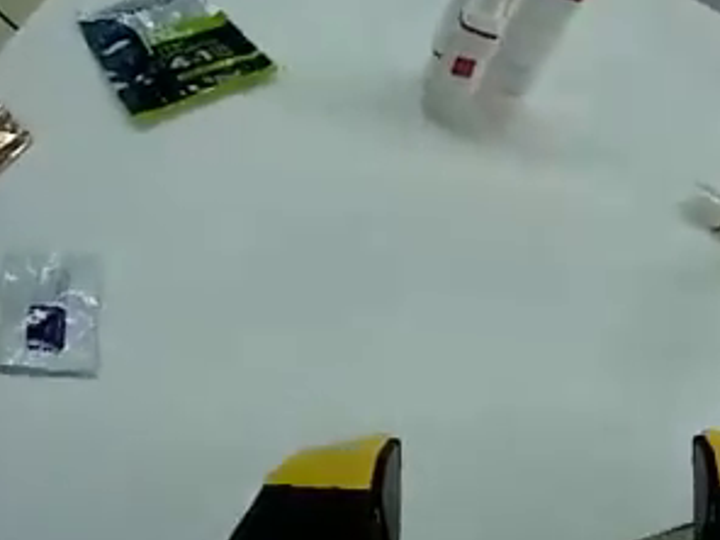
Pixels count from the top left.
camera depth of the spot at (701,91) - 58.8 cm
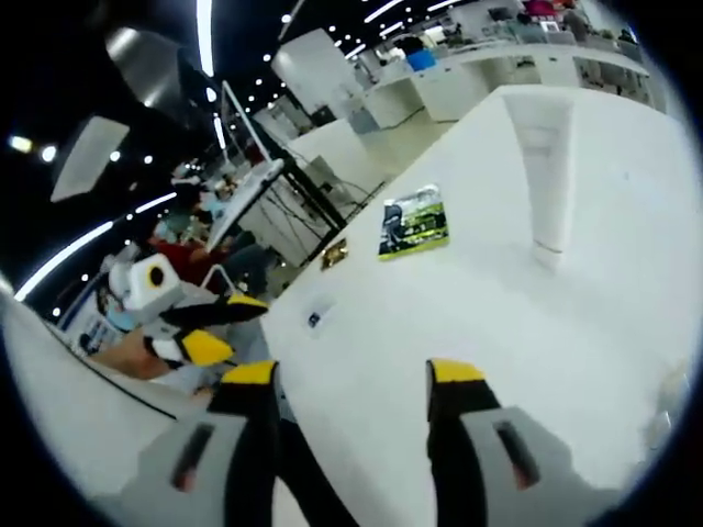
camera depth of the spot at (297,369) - 31.4 cm
